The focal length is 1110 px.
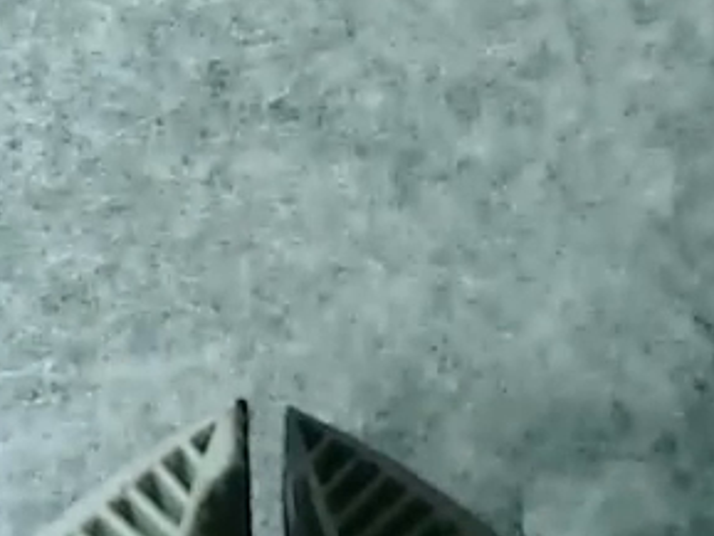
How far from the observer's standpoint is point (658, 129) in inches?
5.73

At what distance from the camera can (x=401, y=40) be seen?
15.1 cm

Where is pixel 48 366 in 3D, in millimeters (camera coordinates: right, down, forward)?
(-40, 13, 146)

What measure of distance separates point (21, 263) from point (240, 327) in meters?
0.031

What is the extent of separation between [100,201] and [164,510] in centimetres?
5.1

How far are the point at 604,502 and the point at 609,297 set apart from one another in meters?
0.026

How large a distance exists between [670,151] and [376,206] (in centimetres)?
3.9

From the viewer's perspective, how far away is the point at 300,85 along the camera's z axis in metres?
0.151

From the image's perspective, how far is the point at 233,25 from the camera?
0.153 meters

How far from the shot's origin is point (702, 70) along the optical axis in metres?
0.147

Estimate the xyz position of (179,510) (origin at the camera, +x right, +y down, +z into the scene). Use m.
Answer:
(-0.018, 0.025, 0.113)

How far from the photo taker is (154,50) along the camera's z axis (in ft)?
0.504

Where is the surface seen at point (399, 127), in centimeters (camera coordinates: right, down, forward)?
(0.6, -1.9, 14.8)

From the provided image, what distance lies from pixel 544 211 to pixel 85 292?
0.201ft

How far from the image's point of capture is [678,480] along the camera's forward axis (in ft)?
0.448

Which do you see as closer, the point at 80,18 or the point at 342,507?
the point at 342,507

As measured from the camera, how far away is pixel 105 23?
155 millimetres

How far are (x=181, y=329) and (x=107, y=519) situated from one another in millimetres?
40

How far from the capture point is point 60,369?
14.6cm
